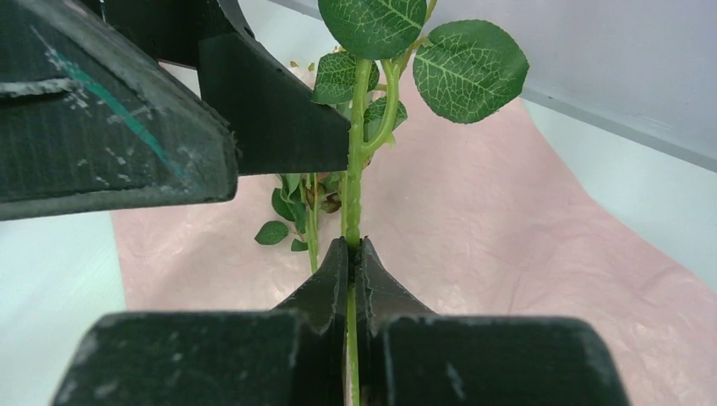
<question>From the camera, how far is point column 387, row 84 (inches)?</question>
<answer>5.0 in</answer>
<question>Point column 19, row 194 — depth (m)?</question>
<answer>0.074 m</answer>
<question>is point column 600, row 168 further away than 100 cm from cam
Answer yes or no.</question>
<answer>no</answer>
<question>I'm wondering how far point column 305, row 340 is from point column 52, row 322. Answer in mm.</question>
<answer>495 mm</answer>
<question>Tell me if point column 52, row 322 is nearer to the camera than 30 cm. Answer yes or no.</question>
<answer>no</answer>
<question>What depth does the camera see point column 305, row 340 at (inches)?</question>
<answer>1.5 in</answer>
